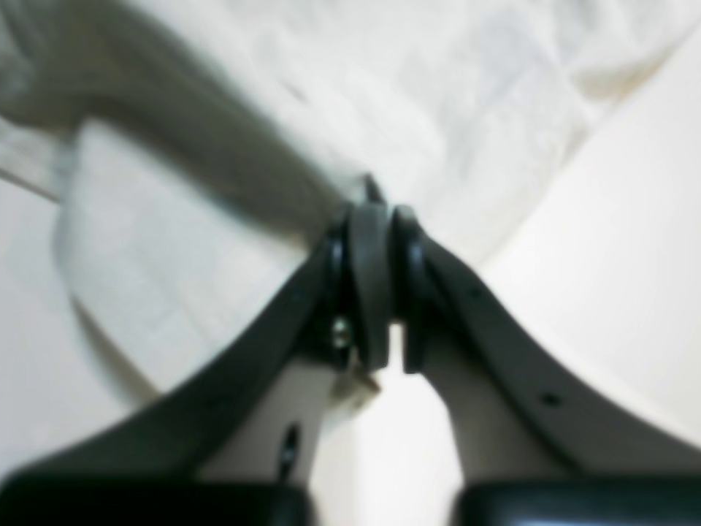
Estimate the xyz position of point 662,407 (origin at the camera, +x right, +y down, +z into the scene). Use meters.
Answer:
(0.182, 0.084, 0.215)

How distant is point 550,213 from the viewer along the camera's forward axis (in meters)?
0.191

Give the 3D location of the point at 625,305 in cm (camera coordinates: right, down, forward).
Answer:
(15.1, 2.3, 20.6)

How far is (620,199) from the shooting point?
0.661ft

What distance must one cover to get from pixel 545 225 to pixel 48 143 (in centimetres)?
20.4

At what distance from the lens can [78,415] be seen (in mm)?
151

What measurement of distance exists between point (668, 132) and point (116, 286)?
0.276 meters

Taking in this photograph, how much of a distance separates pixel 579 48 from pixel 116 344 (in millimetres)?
232

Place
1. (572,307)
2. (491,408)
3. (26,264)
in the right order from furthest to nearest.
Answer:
(572,307) > (26,264) > (491,408)

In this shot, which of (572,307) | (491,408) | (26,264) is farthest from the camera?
(572,307)

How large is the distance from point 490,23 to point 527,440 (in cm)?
18.7

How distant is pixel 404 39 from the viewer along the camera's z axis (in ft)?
0.554

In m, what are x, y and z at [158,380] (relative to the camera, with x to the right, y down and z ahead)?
(-0.066, 0.041, 0.145)

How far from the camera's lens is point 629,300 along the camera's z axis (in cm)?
20.6

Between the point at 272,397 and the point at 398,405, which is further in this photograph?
the point at 398,405

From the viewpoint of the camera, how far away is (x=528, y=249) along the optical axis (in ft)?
0.622

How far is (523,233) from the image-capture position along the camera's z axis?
188 mm

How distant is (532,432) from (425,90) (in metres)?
0.154

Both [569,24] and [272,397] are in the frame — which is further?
[569,24]

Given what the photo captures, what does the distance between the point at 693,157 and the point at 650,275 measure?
0.243 feet

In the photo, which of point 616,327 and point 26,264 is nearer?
point 26,264

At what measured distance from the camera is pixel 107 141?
141mm

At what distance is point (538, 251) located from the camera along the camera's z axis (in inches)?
7.52
